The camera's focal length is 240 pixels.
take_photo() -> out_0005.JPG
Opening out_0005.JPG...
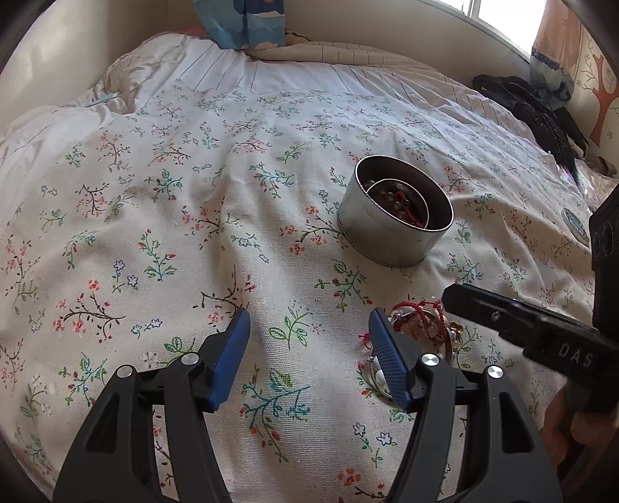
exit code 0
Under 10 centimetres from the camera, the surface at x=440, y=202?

no

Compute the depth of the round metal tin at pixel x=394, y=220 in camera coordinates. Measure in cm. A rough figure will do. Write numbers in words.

sixteen centimetres

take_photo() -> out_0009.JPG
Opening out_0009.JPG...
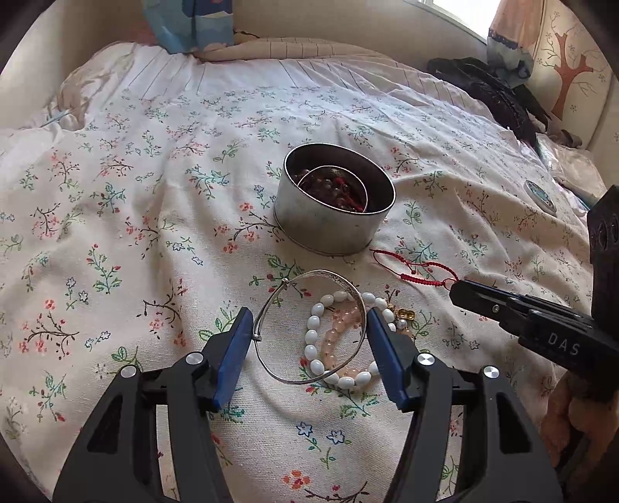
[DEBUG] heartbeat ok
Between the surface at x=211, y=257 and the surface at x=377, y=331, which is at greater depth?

the surface at x=211, y=257

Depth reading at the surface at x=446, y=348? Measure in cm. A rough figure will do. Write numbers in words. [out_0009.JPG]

fourteen centimetres

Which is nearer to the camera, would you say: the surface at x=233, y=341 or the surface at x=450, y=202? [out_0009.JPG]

the surface at x=233, y=341

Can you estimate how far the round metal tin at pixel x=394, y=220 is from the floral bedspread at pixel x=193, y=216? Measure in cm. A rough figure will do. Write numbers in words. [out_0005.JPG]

eighteen centimetres

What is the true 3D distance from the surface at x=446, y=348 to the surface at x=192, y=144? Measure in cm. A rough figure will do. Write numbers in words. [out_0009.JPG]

thirty-three centimetres

